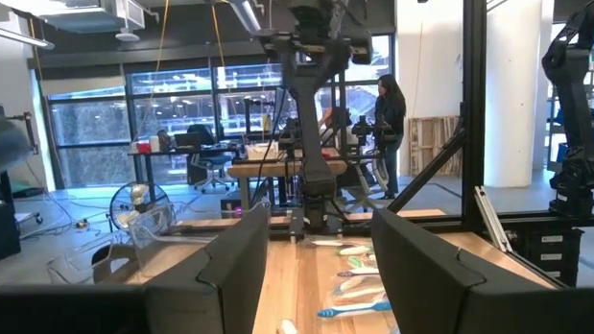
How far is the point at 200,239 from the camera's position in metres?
0.727

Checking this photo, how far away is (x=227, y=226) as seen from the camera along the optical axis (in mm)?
823

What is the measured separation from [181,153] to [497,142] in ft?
13.066

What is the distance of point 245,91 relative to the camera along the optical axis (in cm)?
441.8

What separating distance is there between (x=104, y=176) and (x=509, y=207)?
5297mm

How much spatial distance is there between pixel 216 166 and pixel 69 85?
8.612ft

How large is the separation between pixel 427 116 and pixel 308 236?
439.1 centimetres

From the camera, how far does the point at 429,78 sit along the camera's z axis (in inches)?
177.13

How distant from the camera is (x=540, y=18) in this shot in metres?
3.666

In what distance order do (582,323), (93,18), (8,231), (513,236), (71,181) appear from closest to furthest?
1. (582,323)
2. (513,236)
3. (8,231)
4. (93,18)
5. (71,181)

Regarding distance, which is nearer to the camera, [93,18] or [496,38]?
[496,38]

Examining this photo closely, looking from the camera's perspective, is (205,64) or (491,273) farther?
(205,64)

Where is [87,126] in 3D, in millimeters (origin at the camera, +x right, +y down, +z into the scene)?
(-3123, -608, 4594)

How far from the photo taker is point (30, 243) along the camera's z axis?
3207 mm

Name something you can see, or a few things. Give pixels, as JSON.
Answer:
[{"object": "table", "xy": [287, 170]}]

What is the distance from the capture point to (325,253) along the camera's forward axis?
64.8 cm

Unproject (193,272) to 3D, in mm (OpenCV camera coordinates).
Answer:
(-21, 21, 61)

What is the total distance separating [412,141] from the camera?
4.630 m
